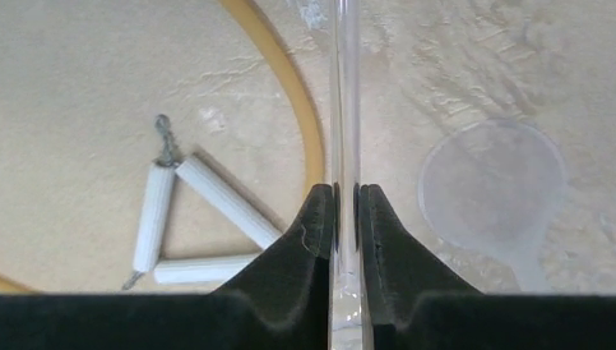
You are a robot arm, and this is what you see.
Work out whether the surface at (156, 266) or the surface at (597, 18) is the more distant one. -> The surface at (156, 266)
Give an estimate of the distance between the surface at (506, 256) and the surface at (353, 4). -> About 13.3 centimetres
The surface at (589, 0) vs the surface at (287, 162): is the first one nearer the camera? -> Yes
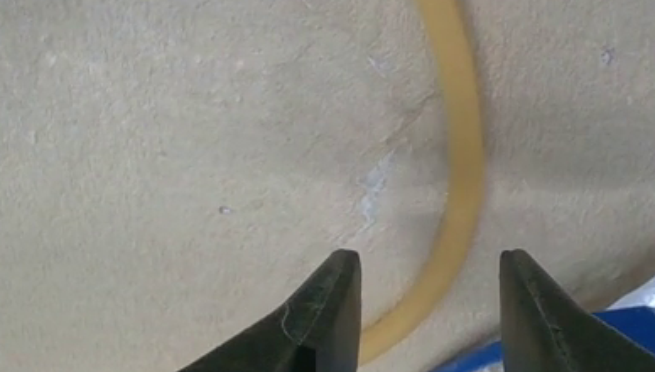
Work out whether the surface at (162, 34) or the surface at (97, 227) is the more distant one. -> The surface at (97, 227)
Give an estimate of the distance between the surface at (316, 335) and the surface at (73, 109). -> About 9.6 centimetres
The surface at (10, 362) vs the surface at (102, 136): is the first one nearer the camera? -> No
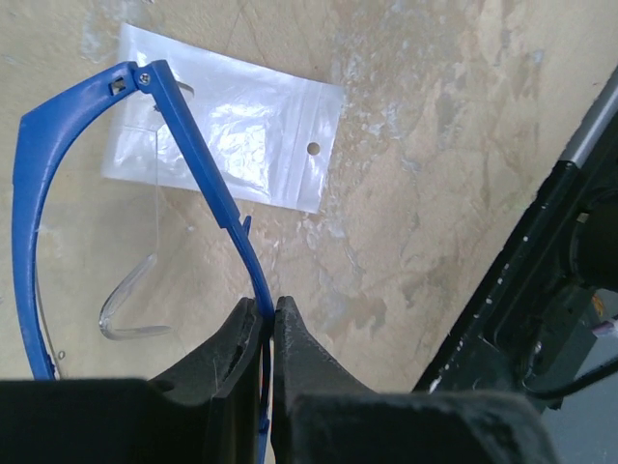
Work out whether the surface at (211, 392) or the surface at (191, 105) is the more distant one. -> The surface at (191, 105)
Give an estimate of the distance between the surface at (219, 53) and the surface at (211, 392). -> About 15.2 centimetres
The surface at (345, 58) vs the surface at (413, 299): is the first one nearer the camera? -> Yes
